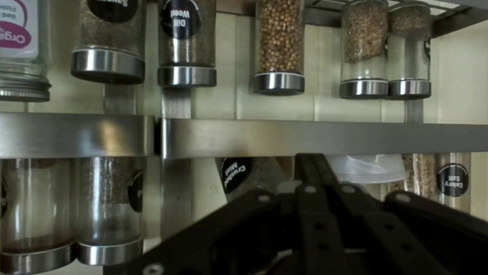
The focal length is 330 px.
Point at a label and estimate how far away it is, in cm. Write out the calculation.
Location: (180, 18)
Endpoints: (160, 15), (200, 15)
Span in pixels = 200 - 160 = 40 px
True span ~ 2.8 cm
Distance from the camera = focal length * true span / span in pixels = 330 * 2.8 / 40 = 23.1 cm
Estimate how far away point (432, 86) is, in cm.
38.1
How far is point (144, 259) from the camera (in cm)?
9.0
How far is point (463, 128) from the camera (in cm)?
27.7
